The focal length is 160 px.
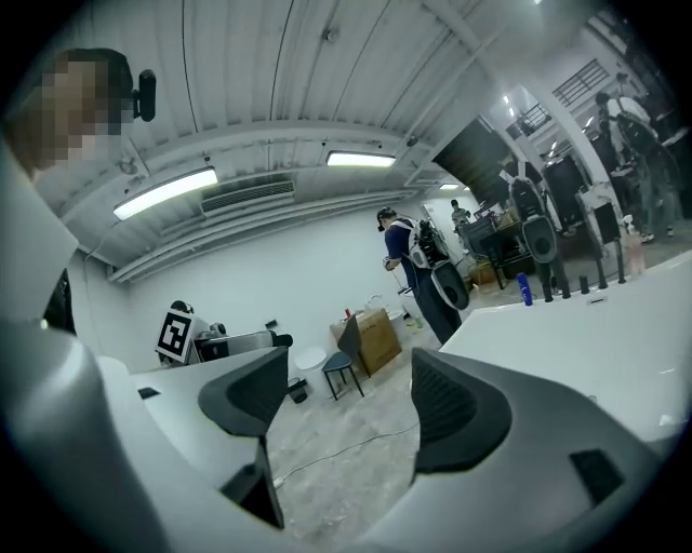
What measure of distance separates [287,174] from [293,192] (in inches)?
11.30

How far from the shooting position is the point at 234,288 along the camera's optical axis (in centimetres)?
210.0

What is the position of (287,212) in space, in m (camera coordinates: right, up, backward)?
(-0.924, 0.906, -2.303)

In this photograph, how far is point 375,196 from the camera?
3075mm

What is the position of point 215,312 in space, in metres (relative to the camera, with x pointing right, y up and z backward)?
(-1.871, -0.573, -1.907)

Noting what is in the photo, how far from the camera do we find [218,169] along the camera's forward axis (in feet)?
4.584

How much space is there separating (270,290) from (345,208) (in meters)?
2.035

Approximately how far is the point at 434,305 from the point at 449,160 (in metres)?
3.263

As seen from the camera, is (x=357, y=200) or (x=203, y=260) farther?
(x=357, y=200)

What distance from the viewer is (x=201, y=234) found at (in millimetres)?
1708

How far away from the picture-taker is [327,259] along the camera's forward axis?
2788 mm

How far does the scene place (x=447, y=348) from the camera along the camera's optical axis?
28.49 inches

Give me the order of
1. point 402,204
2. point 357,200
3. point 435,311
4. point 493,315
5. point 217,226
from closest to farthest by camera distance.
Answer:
point 493,315
point 435,311
point 217,226
point 357,200
point 402,204

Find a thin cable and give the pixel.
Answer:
(340, 450)

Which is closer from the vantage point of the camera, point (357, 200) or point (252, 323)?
point (252, 323)

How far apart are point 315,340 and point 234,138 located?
8.589 feet

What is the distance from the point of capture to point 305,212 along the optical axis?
251.6cm

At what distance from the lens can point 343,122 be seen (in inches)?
61.06
